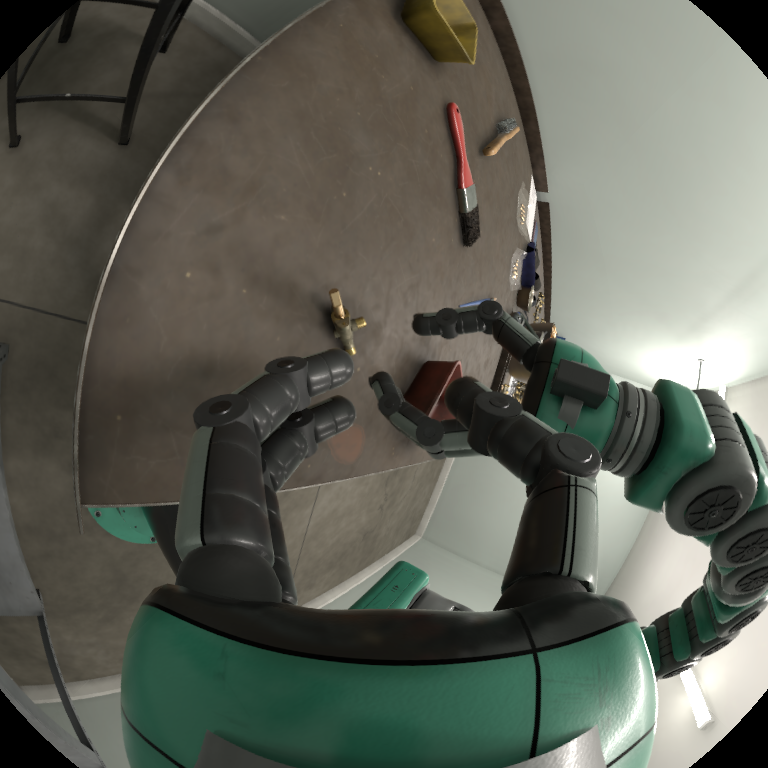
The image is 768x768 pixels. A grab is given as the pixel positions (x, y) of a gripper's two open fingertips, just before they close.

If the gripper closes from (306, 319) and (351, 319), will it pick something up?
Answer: No

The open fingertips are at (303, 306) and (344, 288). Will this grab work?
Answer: Yes

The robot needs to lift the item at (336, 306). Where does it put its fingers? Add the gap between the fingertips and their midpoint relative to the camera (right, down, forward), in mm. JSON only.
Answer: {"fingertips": [[312, 315], [345, 295]], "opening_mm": 38, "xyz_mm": [-42, -62, 224]}

